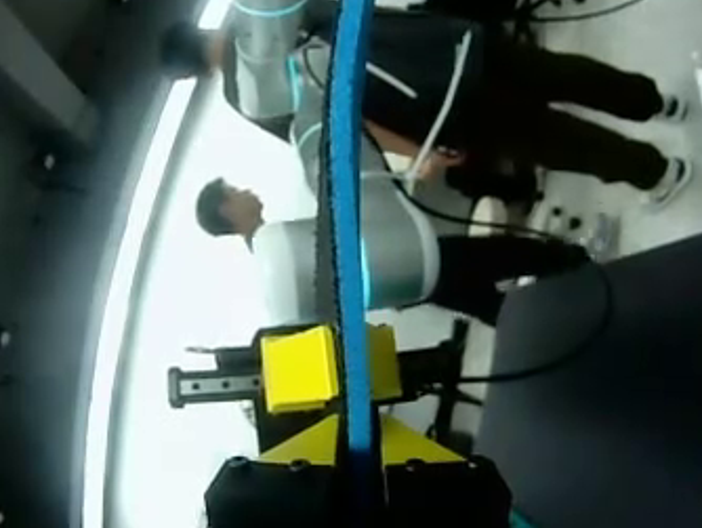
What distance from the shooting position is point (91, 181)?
2.81 m

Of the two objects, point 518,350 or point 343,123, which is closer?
point 343,123

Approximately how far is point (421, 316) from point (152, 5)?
3330 mm

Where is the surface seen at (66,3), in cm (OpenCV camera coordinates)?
(-209.3, -186.3, 231.7)

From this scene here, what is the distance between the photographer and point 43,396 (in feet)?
8.81

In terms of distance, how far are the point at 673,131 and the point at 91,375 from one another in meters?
3.33

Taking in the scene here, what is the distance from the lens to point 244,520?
7.3 cm

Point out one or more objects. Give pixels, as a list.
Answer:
- insole (356, 112)

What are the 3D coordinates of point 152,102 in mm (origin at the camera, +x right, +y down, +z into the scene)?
(-1464, -1172, 2870)

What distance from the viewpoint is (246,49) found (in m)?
0.56

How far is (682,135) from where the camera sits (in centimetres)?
120.2

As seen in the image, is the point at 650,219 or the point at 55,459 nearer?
the point at 650,219

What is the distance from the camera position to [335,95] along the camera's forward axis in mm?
94

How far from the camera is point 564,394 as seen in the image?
56.6 cm

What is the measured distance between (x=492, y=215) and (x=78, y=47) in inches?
125.66

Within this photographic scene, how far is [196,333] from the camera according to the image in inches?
118.86

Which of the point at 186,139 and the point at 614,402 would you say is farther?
the point at 186,139

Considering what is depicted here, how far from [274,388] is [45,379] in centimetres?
353.7
